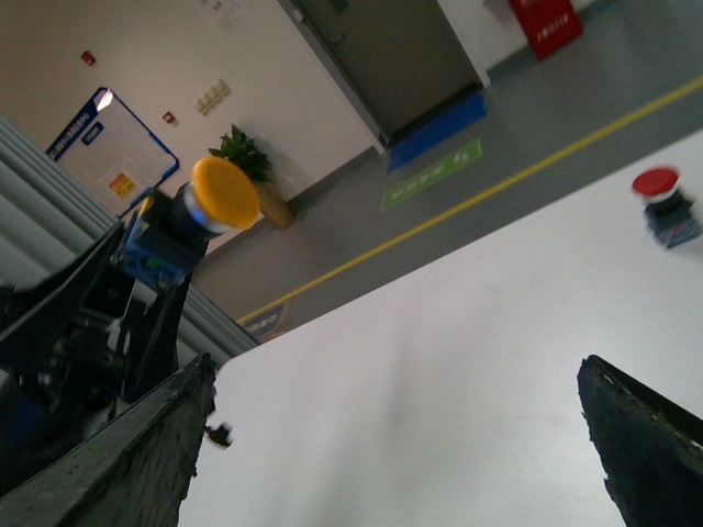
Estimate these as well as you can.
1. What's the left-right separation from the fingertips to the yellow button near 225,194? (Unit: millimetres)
Just about 66 millimetres left.
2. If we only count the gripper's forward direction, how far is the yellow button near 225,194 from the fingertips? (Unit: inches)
The yellow button near 225,194 is 4.5 inches ahead.
